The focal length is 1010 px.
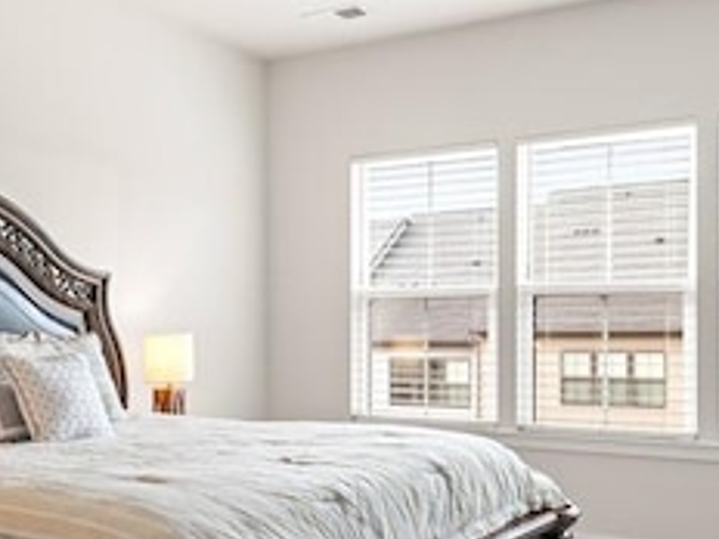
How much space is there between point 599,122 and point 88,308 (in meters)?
2.81

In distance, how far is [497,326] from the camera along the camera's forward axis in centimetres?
581

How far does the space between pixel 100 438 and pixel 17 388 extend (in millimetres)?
350

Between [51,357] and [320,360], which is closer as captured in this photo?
[51,357]

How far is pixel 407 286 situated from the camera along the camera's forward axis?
6150 mm

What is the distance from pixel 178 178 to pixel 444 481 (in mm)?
3248

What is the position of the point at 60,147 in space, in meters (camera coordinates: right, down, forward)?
(-1.49, -0.60, 4.97)

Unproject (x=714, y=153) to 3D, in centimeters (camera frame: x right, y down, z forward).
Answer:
(171, -54, 529)

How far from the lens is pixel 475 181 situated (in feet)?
19.6

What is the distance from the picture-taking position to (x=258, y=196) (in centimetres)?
652

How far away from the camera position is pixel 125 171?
5.39 metres

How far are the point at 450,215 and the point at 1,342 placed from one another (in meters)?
2.93

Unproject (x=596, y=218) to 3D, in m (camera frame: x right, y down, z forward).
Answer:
(1.23, -0.25, 5.60)

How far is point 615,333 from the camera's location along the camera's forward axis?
5.51 m

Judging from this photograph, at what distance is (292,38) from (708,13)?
223 centimetres

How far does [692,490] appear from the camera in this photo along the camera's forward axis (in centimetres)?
516

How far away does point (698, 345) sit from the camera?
5.27 meters

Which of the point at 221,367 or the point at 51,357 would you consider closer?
the point at 51,357

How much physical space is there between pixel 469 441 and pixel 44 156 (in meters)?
2.61

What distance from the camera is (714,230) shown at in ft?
17.3
